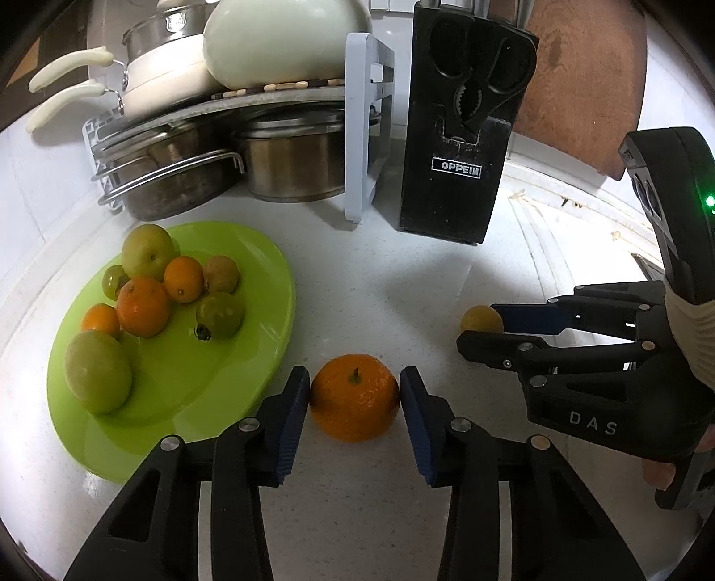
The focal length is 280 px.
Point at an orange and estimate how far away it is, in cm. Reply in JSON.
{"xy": [355, 397], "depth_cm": 10.5}
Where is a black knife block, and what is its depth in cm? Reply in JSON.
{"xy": [460, 133], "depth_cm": 17.5}
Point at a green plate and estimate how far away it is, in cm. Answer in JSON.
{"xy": [264, 267], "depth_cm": 18.4}
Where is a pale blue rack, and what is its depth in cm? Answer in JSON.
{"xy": [362, 133], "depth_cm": 16.8}
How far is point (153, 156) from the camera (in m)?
0.208
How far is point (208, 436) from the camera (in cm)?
10.4
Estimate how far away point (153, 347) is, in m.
0.149
